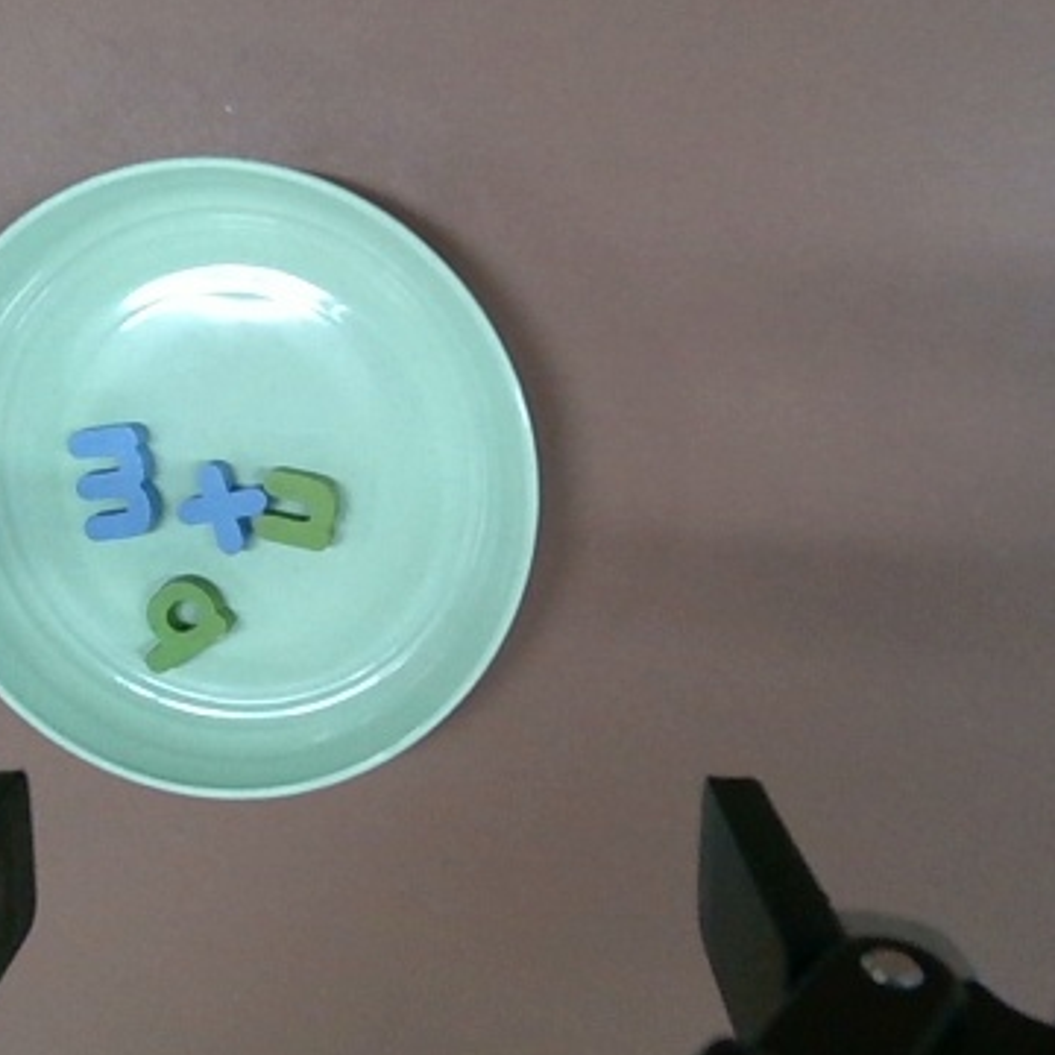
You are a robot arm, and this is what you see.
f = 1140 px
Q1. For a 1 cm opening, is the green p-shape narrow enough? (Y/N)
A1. N

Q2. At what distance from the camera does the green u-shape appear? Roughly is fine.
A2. Approx. 37 cm

